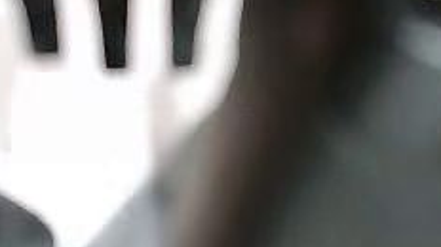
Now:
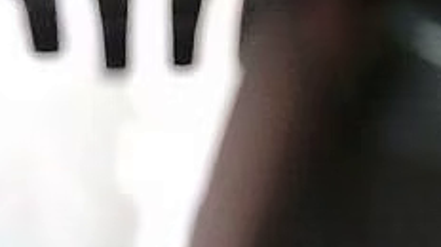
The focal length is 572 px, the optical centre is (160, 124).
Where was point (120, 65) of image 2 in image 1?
on the gripper
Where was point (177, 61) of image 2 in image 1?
on the gripper
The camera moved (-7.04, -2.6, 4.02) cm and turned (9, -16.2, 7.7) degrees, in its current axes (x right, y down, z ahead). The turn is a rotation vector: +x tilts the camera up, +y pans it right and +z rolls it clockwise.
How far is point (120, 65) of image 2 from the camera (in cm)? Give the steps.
Same point in image 1: it moves with the camera, so can't triangulate
Depth by eye ≈ 17.2 cm
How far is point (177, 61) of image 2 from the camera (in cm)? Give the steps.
Same point in image 1: it moves with the camera, so can't triangulate
Depth by eye ≈ 17.9 cm
